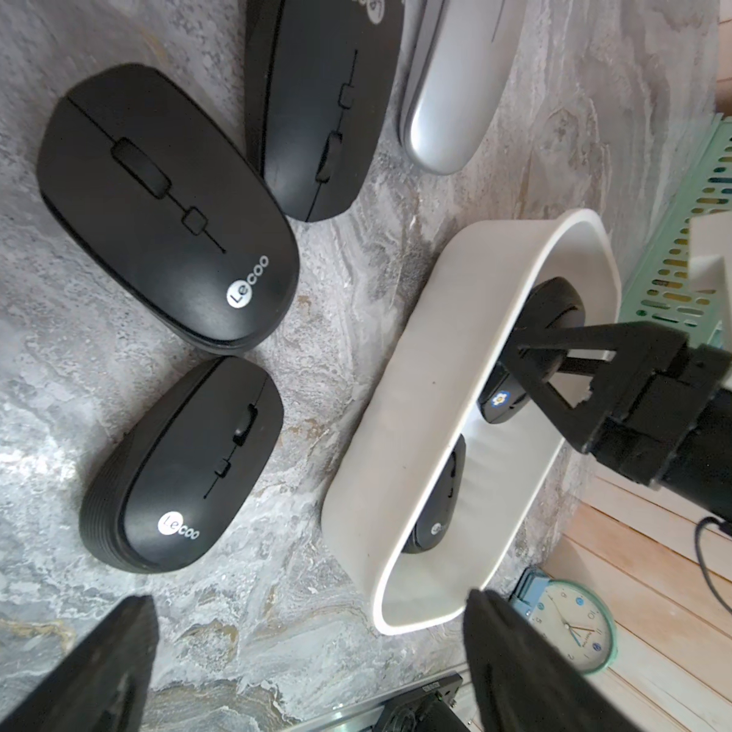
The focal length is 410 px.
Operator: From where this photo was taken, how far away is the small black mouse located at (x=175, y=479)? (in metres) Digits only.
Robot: 0.157
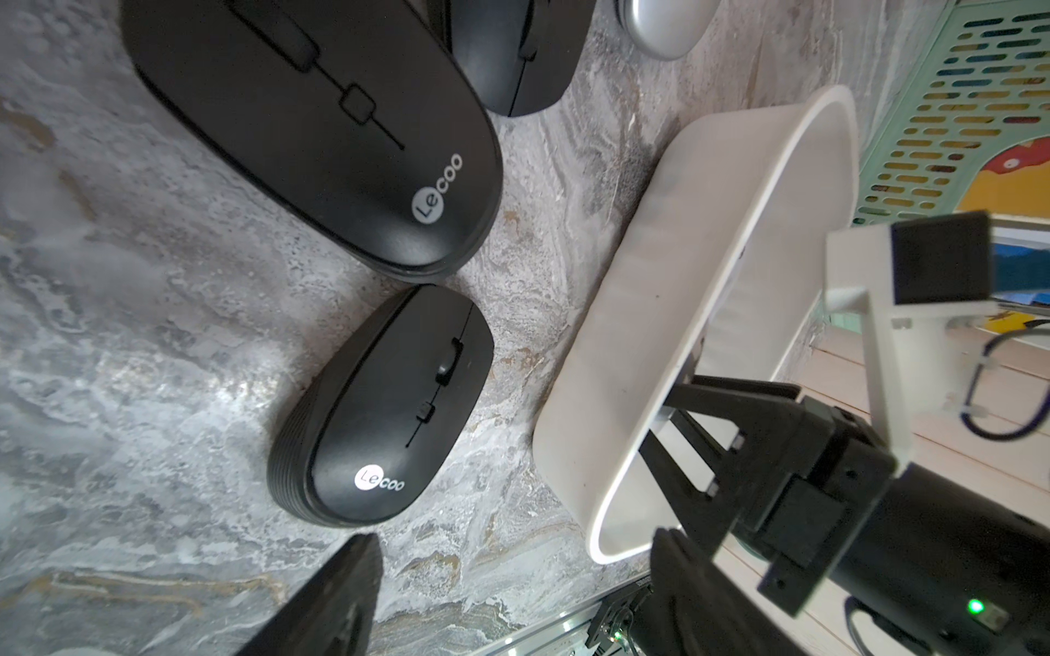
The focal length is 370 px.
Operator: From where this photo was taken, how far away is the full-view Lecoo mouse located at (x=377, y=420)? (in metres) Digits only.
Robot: 0.124
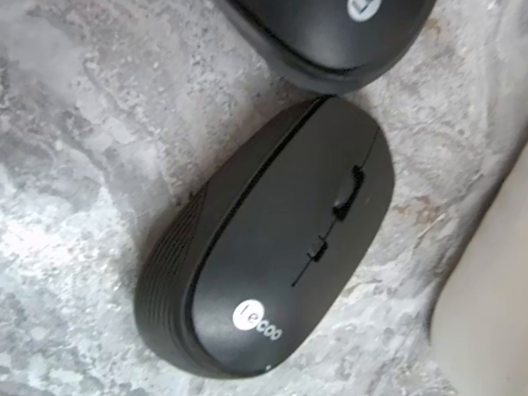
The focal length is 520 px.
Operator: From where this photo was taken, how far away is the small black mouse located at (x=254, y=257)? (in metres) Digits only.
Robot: 0.148
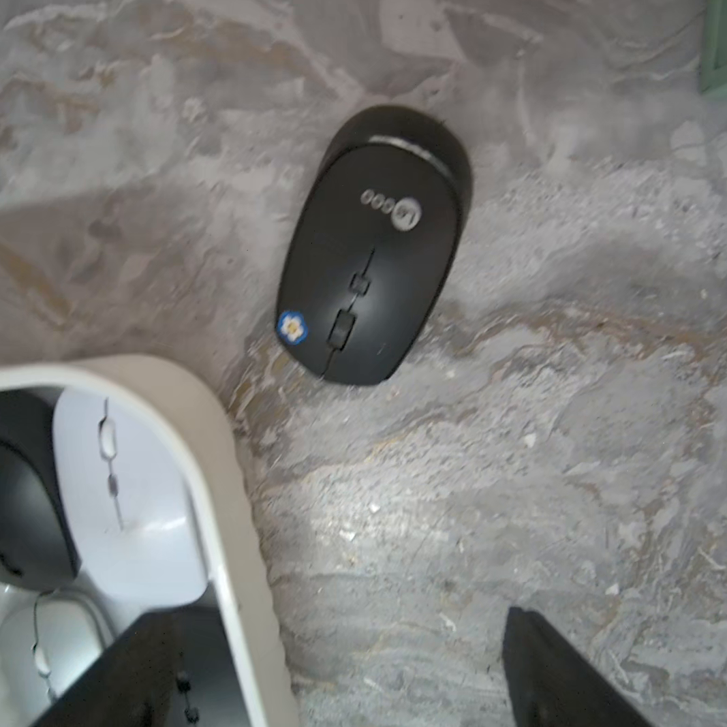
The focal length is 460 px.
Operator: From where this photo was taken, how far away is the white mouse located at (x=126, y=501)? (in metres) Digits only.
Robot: 0.193
